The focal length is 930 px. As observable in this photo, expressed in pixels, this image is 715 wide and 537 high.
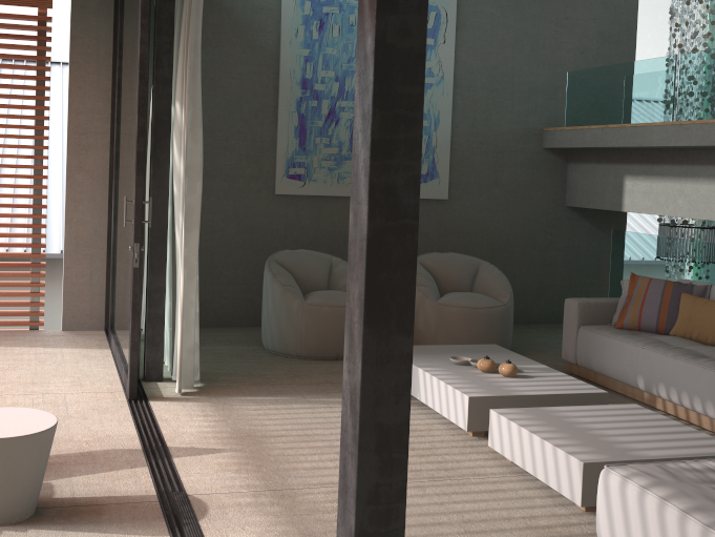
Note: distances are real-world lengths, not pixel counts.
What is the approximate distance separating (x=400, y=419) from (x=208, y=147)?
6471mm

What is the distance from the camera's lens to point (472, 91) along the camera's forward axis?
9.02 metres

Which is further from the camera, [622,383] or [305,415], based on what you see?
[622,383]

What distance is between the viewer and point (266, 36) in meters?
8.30

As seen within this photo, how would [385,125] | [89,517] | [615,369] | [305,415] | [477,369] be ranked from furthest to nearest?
1. [615,369]
2. [477,369]
3. [305,415]
4. [89,517]
5. [385,125]

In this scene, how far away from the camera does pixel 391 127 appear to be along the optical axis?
79.4 inches

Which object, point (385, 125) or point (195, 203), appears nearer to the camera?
point (385, 125)

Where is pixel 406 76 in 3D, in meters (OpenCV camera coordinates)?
(0.11, -0.42, 2.01)

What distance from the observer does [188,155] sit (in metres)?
5.91

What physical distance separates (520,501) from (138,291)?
265 cm

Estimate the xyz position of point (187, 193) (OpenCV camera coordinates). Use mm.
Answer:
(-1100, -482, 5935)

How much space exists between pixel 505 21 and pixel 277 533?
21.3 feet

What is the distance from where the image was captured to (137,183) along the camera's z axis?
5.65 m

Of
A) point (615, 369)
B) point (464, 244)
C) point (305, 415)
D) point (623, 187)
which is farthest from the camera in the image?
point (464, 244)

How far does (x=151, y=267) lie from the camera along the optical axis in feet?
20.4

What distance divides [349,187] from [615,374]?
3.16 metres

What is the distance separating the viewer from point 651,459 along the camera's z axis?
4351 millimetres

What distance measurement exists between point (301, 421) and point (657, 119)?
433 cm

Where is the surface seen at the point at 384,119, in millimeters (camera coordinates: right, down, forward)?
(59, -325, 2010)

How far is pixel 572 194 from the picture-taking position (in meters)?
9.36

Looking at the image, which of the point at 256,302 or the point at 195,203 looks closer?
the point at 195,203

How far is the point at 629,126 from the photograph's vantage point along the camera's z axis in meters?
7.97

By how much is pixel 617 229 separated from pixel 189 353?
5328 mm
